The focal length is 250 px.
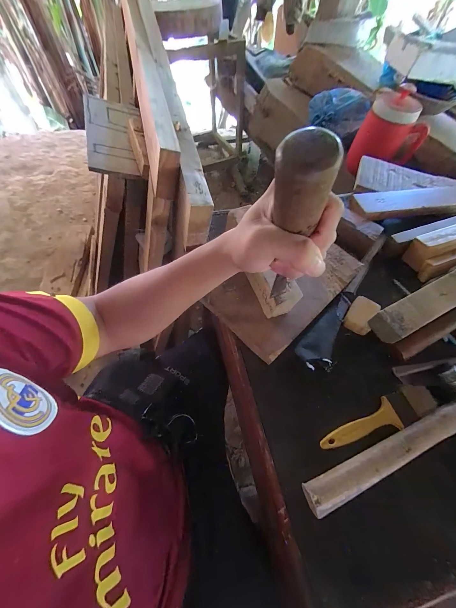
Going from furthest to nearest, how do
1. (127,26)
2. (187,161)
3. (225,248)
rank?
(127,26)
(187,161)
(225,248)

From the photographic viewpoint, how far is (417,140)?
2.503ft

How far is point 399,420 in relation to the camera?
1.106 ft

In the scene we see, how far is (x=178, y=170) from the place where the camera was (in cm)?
42.6

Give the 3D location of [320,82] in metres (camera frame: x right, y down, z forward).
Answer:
(0.448, -1.074, 1.195)

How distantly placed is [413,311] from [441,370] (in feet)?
0.312

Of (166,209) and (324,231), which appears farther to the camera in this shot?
(166,209)

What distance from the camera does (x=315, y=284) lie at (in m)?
0.415

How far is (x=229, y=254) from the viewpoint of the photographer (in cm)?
21.5

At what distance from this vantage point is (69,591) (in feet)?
0.551

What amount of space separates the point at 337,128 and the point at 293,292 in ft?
3.045

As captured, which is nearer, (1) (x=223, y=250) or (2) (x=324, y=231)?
(2) (x=324, y=231)

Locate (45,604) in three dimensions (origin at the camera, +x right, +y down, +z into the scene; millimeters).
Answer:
(-111, 182, 150)

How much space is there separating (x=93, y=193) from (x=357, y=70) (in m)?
1.557

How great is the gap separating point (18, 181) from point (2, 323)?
2002mm

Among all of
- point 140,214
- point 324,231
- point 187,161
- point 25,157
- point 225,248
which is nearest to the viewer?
point 324,231

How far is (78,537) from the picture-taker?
0.635ft

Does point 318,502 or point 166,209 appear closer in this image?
point 318,502

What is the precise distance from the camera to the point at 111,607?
194 mm

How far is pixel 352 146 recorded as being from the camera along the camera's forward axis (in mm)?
903

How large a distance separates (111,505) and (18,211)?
71.21 inches

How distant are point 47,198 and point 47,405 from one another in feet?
5.967

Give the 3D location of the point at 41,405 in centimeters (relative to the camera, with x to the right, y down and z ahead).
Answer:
(-15.2, 8.3, 20.1)
